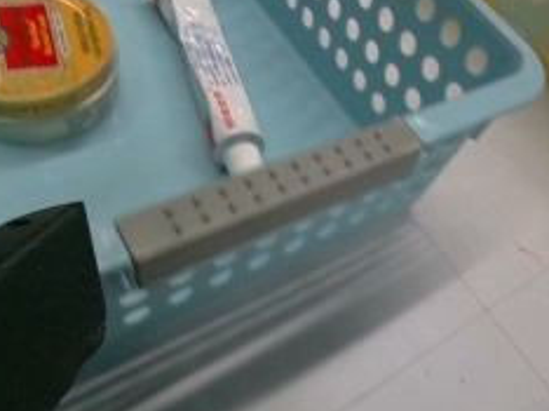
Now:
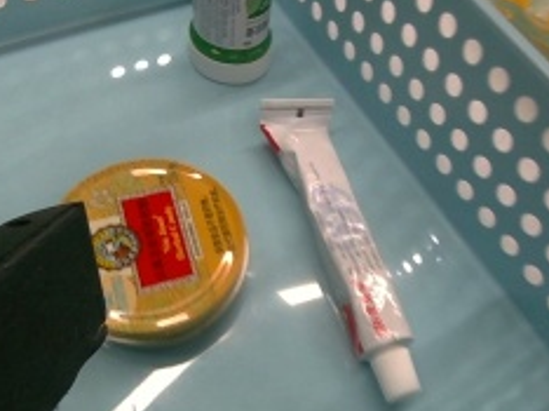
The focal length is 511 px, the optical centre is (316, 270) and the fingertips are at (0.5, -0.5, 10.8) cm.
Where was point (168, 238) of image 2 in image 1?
[38, 38]
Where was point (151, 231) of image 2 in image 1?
[22, 31]
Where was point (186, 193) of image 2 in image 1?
[60, 7]
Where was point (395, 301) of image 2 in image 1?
[248, 108]
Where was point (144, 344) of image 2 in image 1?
[5, 120]
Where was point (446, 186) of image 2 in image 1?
[311, 40]
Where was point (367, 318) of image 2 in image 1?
[220, 117]
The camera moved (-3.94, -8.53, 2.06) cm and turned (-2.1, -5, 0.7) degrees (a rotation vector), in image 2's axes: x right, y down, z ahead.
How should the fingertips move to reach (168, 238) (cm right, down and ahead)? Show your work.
Same point in image 1: (38, 38)
Lens distortion: small
With the camera's turn undone = (38, 38) rotated by (2.1, 5, -0.7) degrees = (86, 29)
Parallax in y = 29 − 238 = -209 px
Pixels from centre = 29 − 270 = -241 px
Depth = (focal length × move down − pixels from centre × move ahead) ÷ parallax = (511 × (-8.53) − (-241) × 2.06) ÷ (-209) = (-4358.83 − (-496.46)) ÷ (-209) = -3862.37 ÷ (-209) = 18.5 cm
Right of the camera = (x − centre x) × depth ÷ focal length = (168 − 316) × 18.5 ÷ 511 = -5.4 cm
Down from the camera = (y − centre y) × depth ÷ focal length = (238 − 270) × 18.5 ÷ 511 = -1.2 cm
Offset = (right, down, depth) − fingertips = (-5.4, -1.2, 18.5) − (0.5, -0.5, 10.8) = (-5.9, -0.7, 7.7) cm
Between the fingers? no
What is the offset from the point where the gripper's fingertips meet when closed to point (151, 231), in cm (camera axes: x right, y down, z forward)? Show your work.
Same point in image 1: (22, 31)
Lens distortion: small
With the camera's turn undone = (22, 31) rotated by (2.1, 5, -0.7) degrees = (71, 22)
Parallax in y = 22 − 231 = -209 px
Pixels from centre = 22 − 270 = -248 px
Depth = (focal length × move down − pixels from centre × move ahead) ÷ parallax = (511 × (-8.53) − (-248) × 2.06) ÷ (-209) = (-4358.83 − (-510.88)) ÷ (-209) = -3847.95 ÷ (-209) = 18.4 cm
Right of the camera = (x − centre x) × depth ÷ focal length = (151 − 316) × 18.4 ÷ 511 = -5.9 cm
Down from the camera = (y − centre y) × depth ÷ focal length = (231 − 270) × 18.4 ÷ 511 = -1.4 cm
Offset = (right, down, depth) − fingertips = (-5.9, -1.4, 18.4) − (0.5, -0.5, 10.8) = (-6.4, -0.9, 7.6) cm
Between the fingers? no
